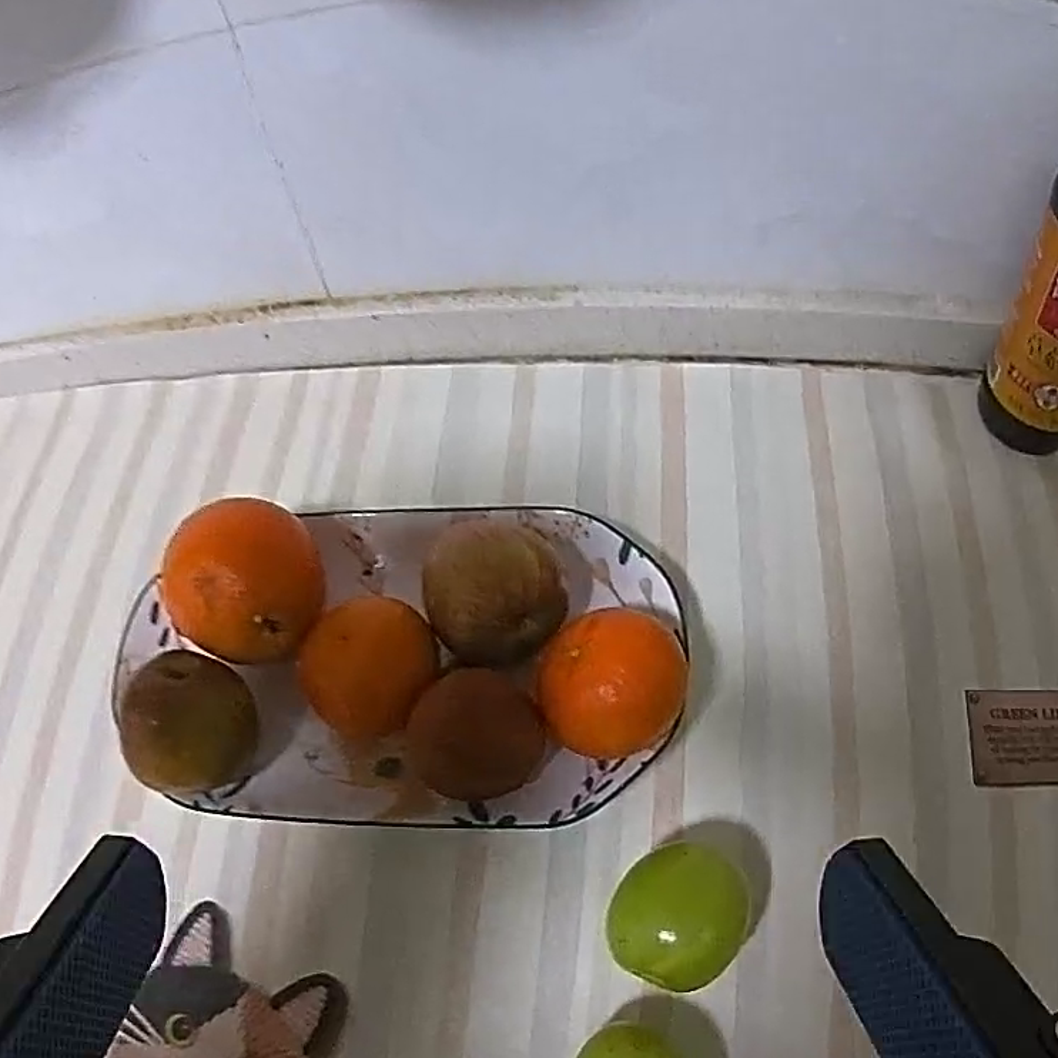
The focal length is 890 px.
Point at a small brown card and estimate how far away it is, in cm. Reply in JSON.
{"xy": [1030, 739], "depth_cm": 36.2}
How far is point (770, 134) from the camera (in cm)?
36.2
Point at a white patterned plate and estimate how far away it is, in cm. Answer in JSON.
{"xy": [324, 777], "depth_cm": 39.4}
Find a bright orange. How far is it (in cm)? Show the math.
Location: (245, 583)
Edges: (242, 498), (242, 662)
Span in the image = 662 - 498 = 164 px
Actual span ≈ 7.4 cm
Depth = focal length * actual span / span in the image = 890 * 7.4 / 164 = 40.2 cm
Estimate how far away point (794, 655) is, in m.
0.401
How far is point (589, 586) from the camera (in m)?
0.419
